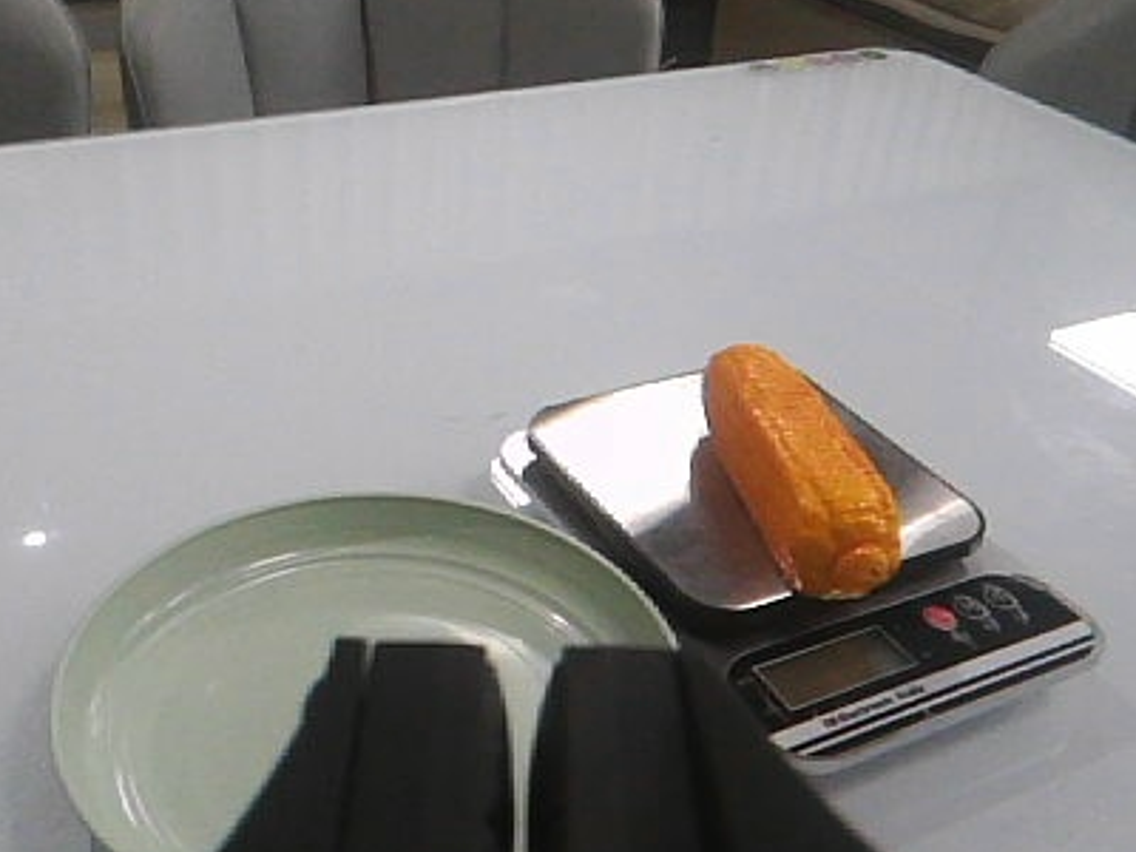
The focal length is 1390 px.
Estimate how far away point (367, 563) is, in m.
0.52
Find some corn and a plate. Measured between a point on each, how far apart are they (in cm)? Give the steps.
Corn: at (822, 506), depth ≈ 46.0 cm
Plate: at (186, 680), depth ≈ 46.1 cm
Gap across the image ≈ 21.8 cm
Depth gap = 46.1 − 46.0 = 0.1 cm
Total distance = √(gap across the image² + depth gap²) = √(21.8² + 0.1²) = 21.8 cm
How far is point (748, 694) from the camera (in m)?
0.45
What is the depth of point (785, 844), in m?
0.08
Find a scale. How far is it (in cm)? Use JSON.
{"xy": [847, 680], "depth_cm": 46.4}
